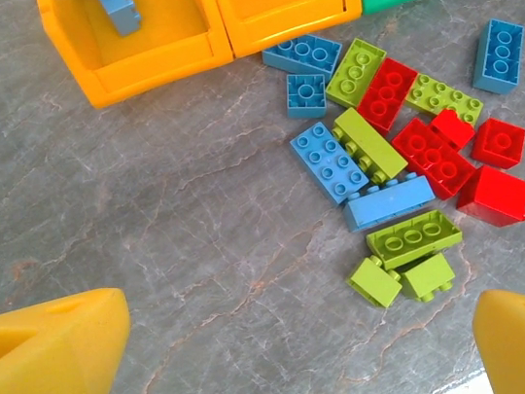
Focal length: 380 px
### To get the blue brick seen at column 325, row 162 to the orange bin seen at column 136, row 77, which way does it have to go in the frame: down or up?
up

### Where the blue brick seen at column 325, row 162 is the reference, is the orange bin seen at column 136, row 77 right or left of it in the photo?
left

